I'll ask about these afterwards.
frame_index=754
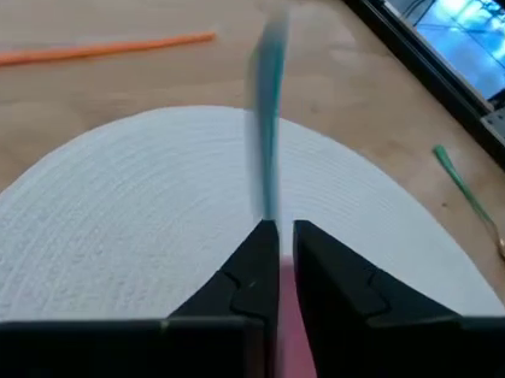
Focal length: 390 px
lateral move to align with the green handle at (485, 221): 22.3 cm right
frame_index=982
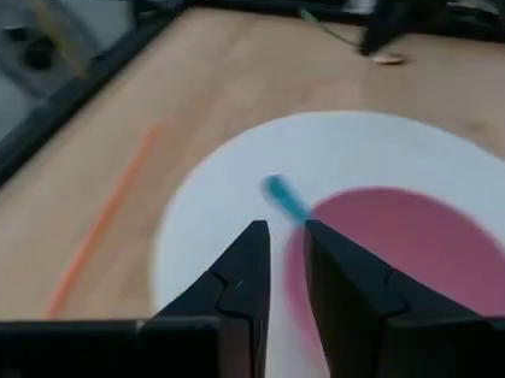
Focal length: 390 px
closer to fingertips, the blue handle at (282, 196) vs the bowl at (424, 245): The blue handle
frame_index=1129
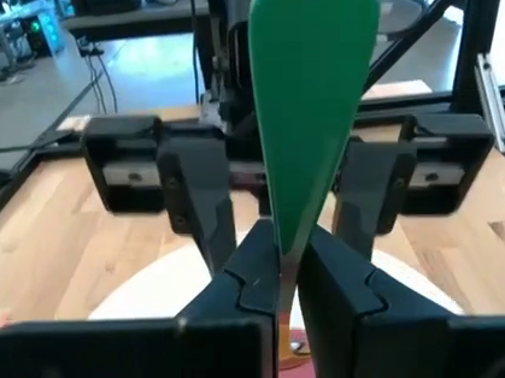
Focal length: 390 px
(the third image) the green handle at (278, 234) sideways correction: 0.3 cm left
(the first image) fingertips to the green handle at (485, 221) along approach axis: 24.4 cm
